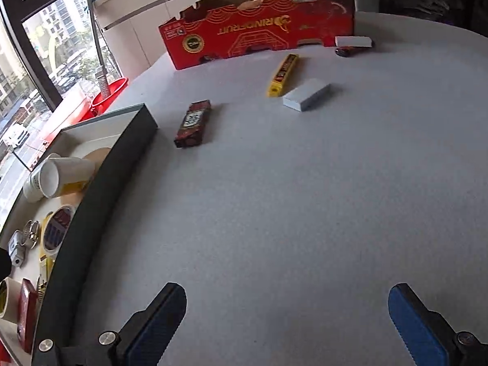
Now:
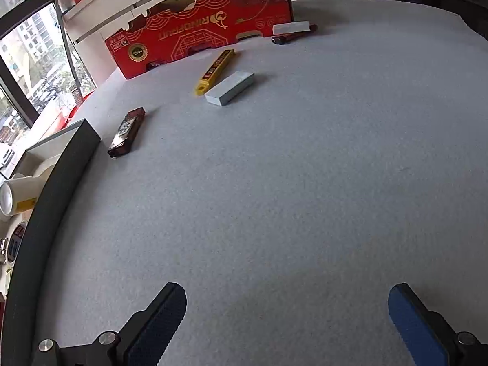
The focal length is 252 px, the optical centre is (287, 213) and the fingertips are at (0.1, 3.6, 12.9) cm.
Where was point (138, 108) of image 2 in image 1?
[203, 100]
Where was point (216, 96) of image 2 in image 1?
[297, 101]
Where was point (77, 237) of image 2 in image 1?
[136, 230]
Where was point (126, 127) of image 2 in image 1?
[195, 119]
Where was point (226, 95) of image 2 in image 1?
[306, 101]
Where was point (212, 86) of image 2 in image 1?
[288, 89]
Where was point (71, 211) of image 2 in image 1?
[127, 201]
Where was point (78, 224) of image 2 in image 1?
[136, 216]
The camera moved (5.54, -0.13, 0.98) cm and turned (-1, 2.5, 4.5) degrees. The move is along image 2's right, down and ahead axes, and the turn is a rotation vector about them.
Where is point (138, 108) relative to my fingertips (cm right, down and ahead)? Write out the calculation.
Match in image 1: (203, 100)
Lens distortion: too large to triangulate
Depth ≈ 22.4 cm
Right of the camera ≈ -16.3 cm
Down from the camera ≈ -11.6 cm
Offset = (right, down, depth) - fingertips = (-16.3, -11.6, 22.4) - (0.1, 3.6, 12.9) = (-16.4, -15.2, 9.5) cm
Between the fingers? no
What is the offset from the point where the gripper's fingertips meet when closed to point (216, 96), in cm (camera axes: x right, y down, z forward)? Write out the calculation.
Match in image 1: (297, 101)
Lens distortion: too large to triangulate
Depth ≈ 20.4 cm
Right of the camera ≈ -6.4 cm
Down from the camera ≈ -10.5 cm
Offset = (right, down, depth) - fingertips = (-6.4, -10.5, 20.4) - (0.1, 3.6, 12.9) = (-6.5, -14.1, 7.5) cm
Between the fingers? no
